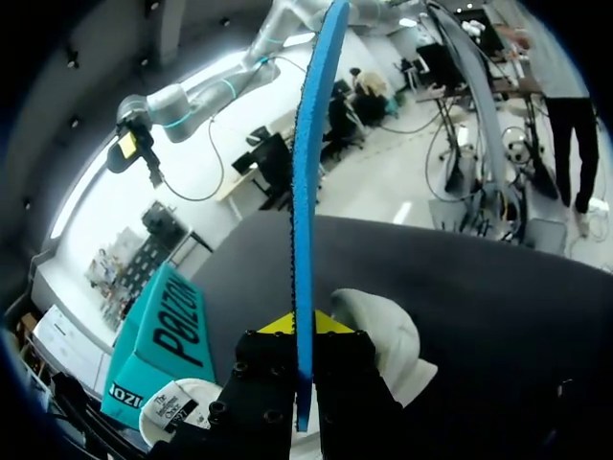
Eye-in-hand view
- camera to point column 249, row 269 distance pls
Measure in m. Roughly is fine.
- About 0.48 m.
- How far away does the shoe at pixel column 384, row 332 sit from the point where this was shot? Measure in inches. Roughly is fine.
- About 4 in.
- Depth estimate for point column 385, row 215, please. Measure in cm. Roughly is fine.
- About 153 cm.
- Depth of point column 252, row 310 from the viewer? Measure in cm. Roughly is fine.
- About 36 cm.
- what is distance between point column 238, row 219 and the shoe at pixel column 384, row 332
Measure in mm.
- About 3096 mm.
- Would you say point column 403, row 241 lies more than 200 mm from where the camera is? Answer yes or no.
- Yes.
